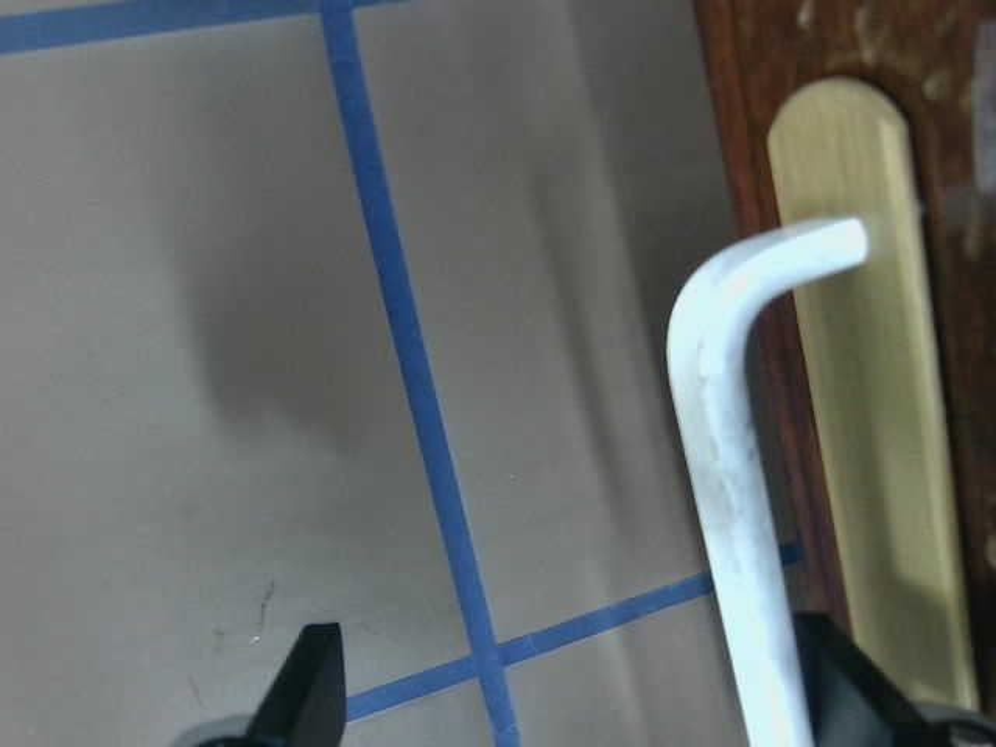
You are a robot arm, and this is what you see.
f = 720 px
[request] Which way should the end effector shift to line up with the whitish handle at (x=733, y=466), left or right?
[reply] Right.
